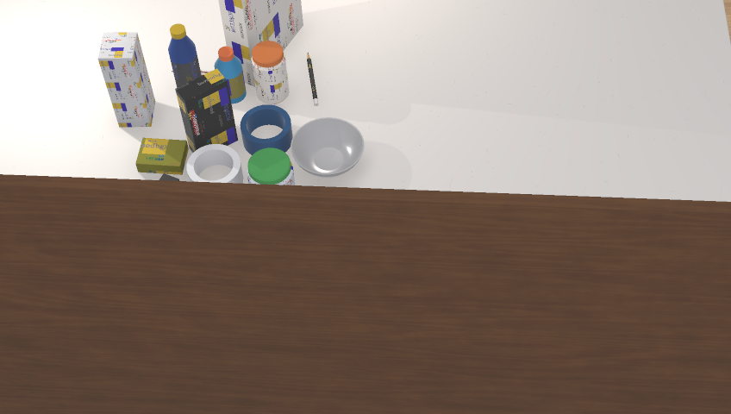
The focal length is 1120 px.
> Any idea how far the bowl at <327, 147> is from the box at <162, 156>?
About 0.32 meters.
> Any idea how far the spot at pixel <6, 172> is from the jar at <270, 72>?
About 0.55 meters.
> Any idea how far the spot at pixel <273, 22> is from the spot at pixel <621, 338>?
About 0.96 meters.
> Any idea how far the spot at pixel <273, 160> is from the spot at pixel <321, 157>?
About 0.15 meters.
> Any idea how far the spot at pixel <176, 54> is from the spot at pixel <285, 178>?
About 0.36 meters.
> Estimate the distance from the camera to the bowl at <327, 147>.
Estimated at 2.22 meters.
> Estimate the distance from the camera to the box at <162, 156>.
Close to 2.19 meters.
